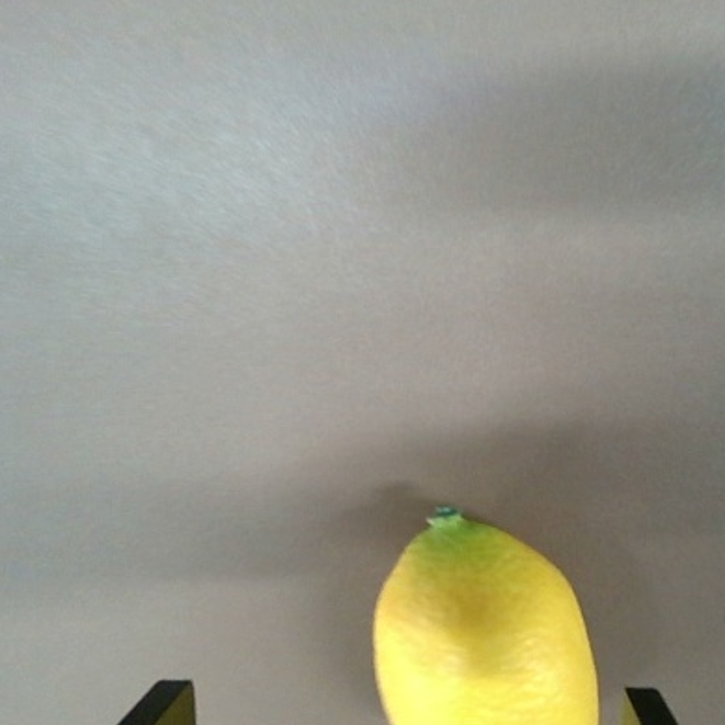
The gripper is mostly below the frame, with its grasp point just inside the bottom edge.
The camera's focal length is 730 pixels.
| measured fingertip distance to the lemon near 483,660 | 2.4 cm |
